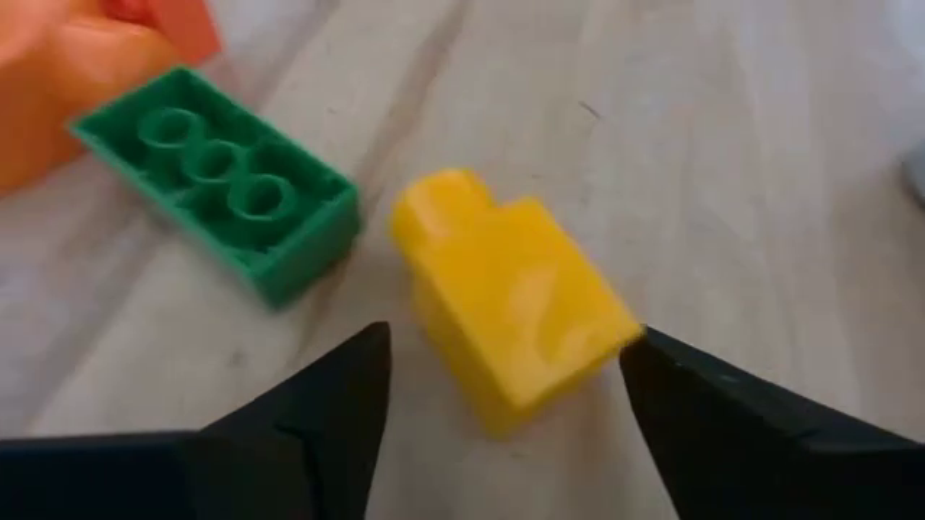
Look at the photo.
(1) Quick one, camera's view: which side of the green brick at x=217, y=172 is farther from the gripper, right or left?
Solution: Left
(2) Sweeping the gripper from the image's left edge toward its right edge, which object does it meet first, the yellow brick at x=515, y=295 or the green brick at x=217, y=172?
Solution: The green brick
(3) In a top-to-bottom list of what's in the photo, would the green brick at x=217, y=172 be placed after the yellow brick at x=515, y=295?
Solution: No
